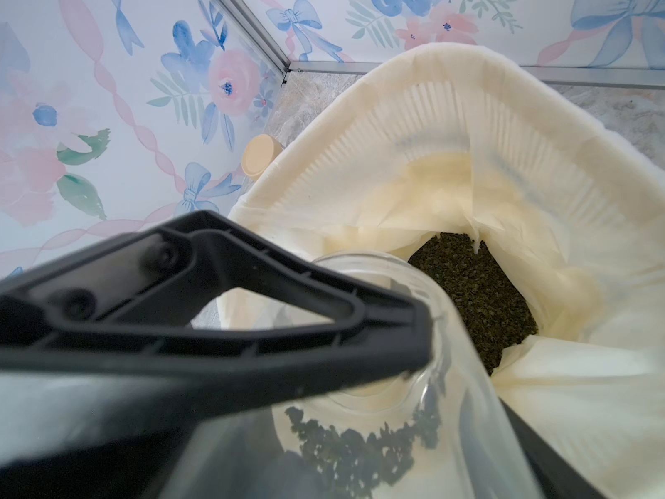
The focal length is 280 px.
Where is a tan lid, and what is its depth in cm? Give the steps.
Location: (265, 148)
Edge pixels: (243, 171), (273, 137)
Apparent size = sqrt((273 - 243)**2 + (171 - 137)**2) = 45 px
Physical size ~ 8.2 cm
Distance from the camera = focal length * physical size / apparent size = 280 * 8.2 / 45 = 51.0 cm
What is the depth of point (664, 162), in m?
0.353
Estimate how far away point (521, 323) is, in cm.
35.8
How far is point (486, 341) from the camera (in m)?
0.365
